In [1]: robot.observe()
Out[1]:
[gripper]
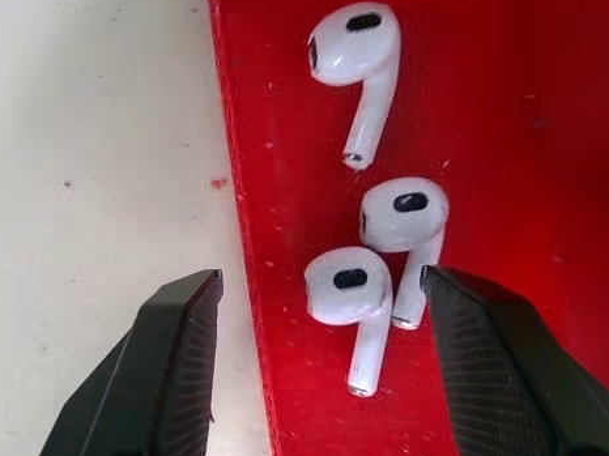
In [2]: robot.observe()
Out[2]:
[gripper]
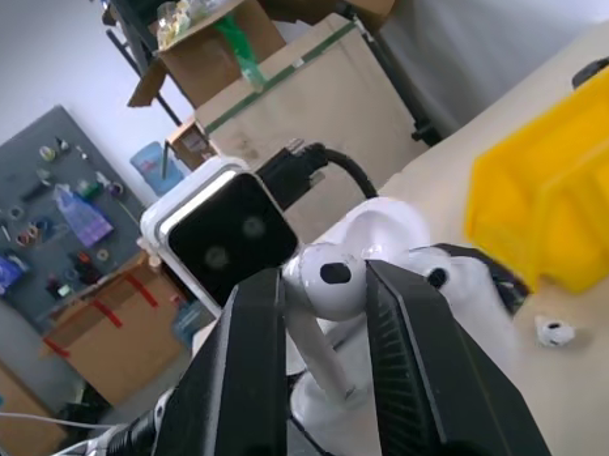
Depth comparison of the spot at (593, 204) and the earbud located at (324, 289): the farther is the spot at (593, 204).
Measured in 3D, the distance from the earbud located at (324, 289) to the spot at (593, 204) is 276 millimetres.
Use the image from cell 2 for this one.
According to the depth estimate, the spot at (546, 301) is 347 millimetres from the camera.
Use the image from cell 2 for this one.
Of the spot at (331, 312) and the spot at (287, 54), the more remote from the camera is the spot at (287, 54).
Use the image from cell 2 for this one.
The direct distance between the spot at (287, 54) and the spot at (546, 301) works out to 863 millimetres.
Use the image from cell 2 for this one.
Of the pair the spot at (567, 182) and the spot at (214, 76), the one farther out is the spot at (214, 76).
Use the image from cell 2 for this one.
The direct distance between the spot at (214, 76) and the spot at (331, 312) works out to 1042 millimetres.
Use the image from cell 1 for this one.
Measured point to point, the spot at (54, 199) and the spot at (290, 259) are 59 millimetres apart.
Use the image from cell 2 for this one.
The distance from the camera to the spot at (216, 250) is 196 millimetres.
